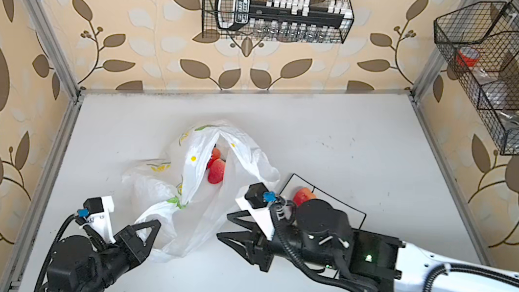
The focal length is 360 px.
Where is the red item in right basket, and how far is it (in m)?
(464, 60), 0.902 m
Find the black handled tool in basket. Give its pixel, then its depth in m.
(235, 9), 0.860 m
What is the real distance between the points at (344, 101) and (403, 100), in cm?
19.9
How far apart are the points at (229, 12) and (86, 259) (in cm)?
62.3
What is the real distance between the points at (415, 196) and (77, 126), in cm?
102.5
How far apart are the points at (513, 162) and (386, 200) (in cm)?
30.4
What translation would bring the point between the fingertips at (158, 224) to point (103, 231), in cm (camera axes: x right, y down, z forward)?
-8.5, -0.7, -7.4
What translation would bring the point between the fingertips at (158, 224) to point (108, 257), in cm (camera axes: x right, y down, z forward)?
-6.6, 2.8, -10.8
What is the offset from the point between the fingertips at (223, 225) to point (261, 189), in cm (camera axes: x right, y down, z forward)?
6.1, -8.3, -9.6
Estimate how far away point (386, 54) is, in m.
1.140
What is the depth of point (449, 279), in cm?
47.2
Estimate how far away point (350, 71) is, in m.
1.200
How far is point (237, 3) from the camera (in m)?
0.848
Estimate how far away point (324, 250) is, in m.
0.527
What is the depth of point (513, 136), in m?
0.655
